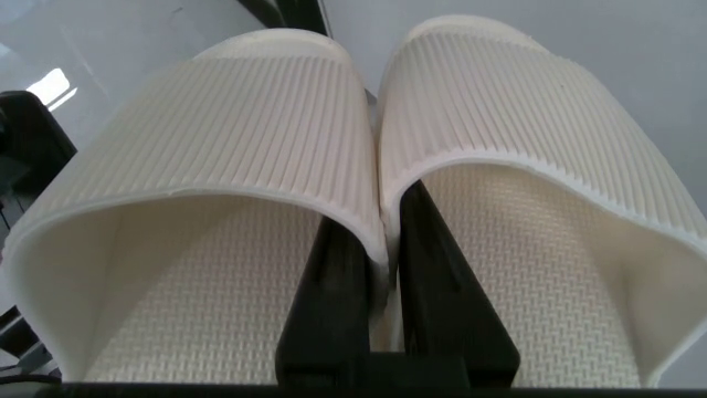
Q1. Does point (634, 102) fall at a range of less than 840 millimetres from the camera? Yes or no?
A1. Yes.

